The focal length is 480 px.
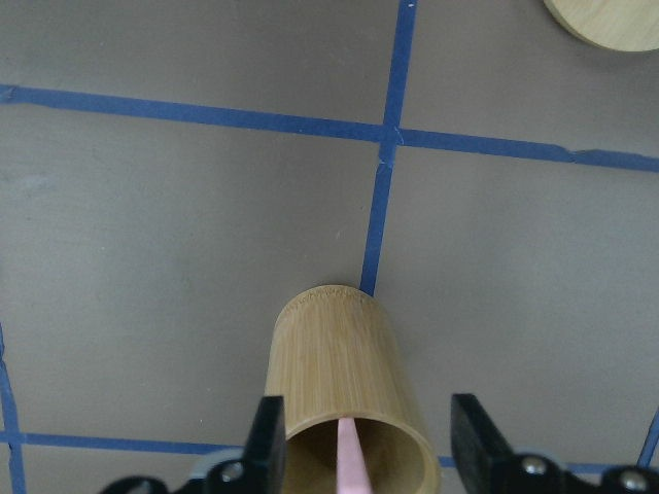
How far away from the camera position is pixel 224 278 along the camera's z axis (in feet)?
1.004

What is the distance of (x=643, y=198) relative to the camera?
0.299 meters

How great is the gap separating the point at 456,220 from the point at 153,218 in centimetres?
18.6

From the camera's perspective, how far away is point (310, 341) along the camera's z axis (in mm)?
249

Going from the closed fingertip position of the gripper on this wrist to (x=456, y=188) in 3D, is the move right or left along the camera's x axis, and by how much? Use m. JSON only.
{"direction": "right", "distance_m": 0.064}

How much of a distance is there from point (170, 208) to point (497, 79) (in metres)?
0.206

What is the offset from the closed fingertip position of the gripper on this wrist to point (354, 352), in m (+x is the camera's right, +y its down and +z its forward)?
(0.000, -0.005, 0.077)

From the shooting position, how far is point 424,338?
326 millimetres

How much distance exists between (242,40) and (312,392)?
0.616 ft

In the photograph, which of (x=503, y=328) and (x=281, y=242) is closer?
(x=281, y=242)

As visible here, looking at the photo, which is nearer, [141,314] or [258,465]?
[258,465]

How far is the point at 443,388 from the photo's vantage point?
0.340m

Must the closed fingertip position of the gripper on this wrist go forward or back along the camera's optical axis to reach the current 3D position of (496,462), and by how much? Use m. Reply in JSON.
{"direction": "back", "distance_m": 0.046}

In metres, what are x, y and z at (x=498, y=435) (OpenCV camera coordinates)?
(0.044, 0.050, 0.126)

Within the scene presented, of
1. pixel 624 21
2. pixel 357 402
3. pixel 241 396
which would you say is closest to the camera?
pixel 357 402

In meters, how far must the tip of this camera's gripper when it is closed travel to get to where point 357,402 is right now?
0.040

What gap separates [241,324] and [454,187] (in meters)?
0.163

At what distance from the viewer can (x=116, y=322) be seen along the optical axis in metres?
0.313

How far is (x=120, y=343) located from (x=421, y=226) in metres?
0.212

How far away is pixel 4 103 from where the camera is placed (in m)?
0.266

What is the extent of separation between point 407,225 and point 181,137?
144 mm

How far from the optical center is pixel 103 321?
0.313 meters

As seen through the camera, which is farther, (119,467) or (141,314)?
(119,467)

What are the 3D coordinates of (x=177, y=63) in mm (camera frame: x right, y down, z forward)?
(-85, -101, 263)

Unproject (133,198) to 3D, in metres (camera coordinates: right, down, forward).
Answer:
(-0.119, -0.029, 0.287)

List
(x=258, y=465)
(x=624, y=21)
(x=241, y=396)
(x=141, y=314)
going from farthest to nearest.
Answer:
1. (x=241, y=396)
2. (x=141, y=314)
3. (x=624, y=21)
4. (x=258, y=465)

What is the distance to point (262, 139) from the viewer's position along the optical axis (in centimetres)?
27.8
